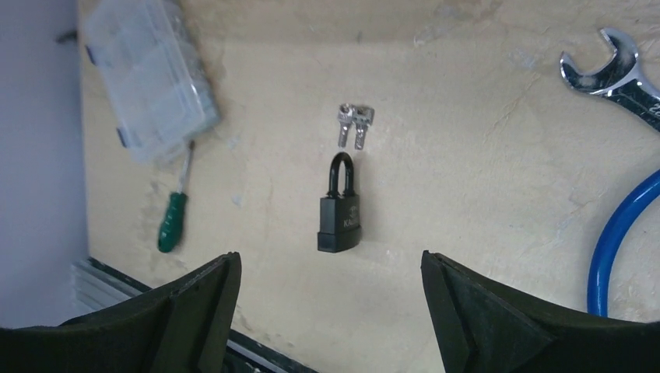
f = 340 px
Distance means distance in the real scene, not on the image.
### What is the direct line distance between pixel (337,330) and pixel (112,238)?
16.7 inches.

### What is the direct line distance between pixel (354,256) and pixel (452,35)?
8.8 inches.

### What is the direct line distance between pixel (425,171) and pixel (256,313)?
11.0 inches.

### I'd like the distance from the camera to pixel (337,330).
14.8 inches.

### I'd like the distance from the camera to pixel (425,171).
12.0 inches.

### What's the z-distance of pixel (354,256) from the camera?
13.8 inches.

